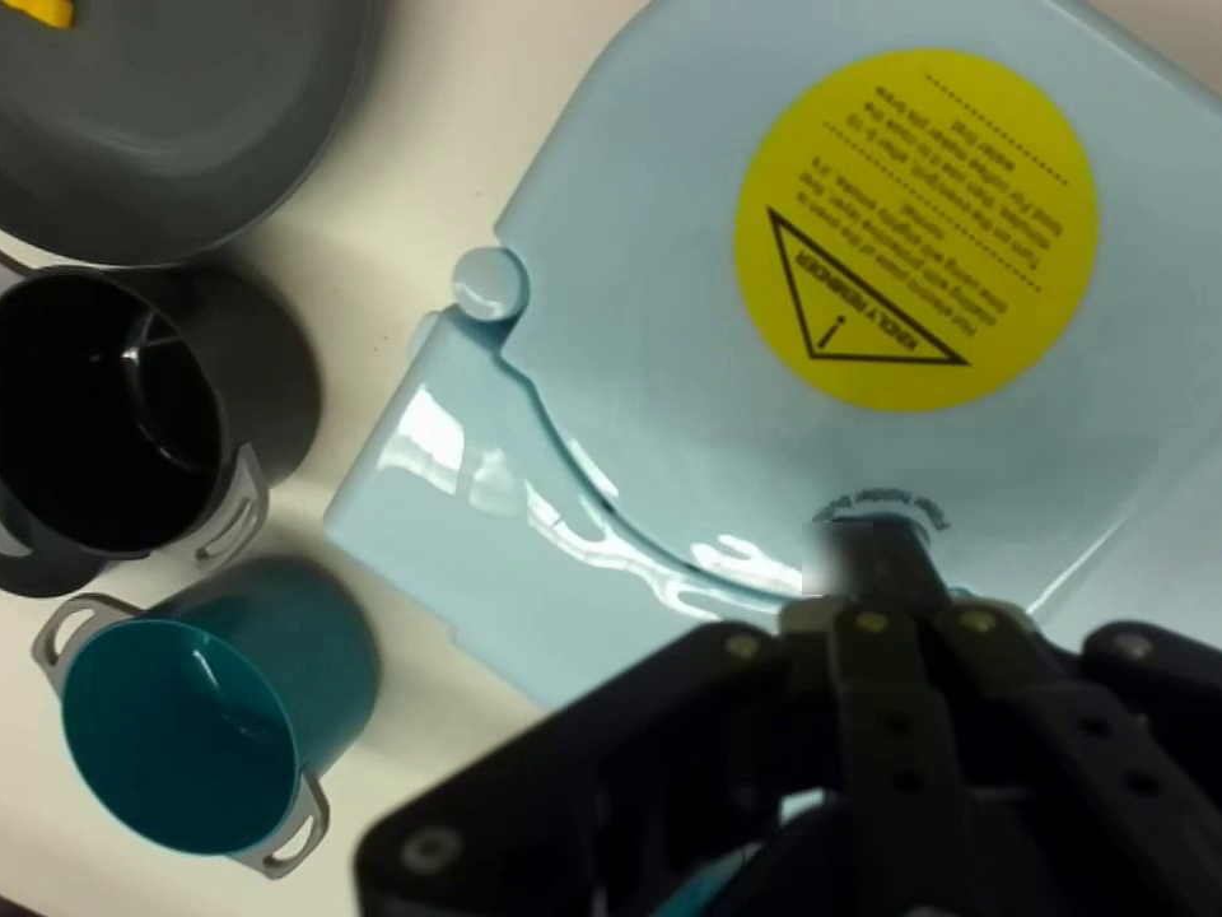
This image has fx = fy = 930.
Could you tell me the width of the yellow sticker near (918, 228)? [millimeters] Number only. 65
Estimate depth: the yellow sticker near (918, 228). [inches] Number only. 6.8
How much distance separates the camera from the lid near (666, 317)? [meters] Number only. 0.184
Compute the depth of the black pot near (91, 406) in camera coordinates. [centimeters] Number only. 41.7
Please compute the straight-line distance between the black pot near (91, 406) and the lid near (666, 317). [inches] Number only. 13.8
